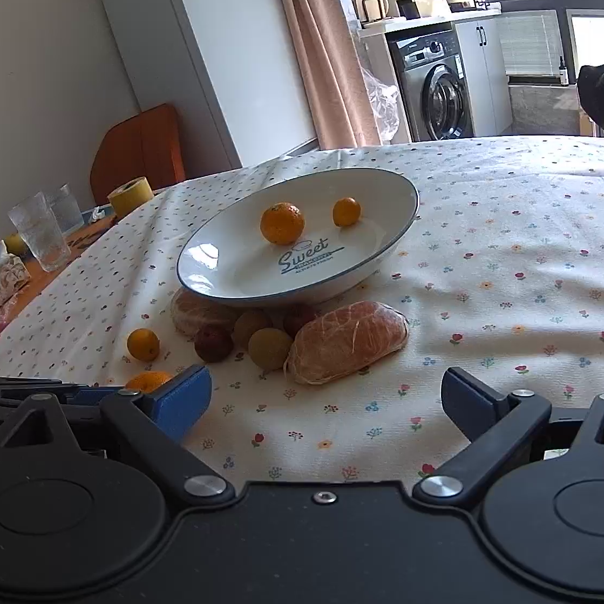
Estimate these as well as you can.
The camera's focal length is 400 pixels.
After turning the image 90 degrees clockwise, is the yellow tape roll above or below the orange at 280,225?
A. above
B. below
A
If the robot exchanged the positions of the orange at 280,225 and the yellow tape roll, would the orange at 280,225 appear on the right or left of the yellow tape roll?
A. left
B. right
A
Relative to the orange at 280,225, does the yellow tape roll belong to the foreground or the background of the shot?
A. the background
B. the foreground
A
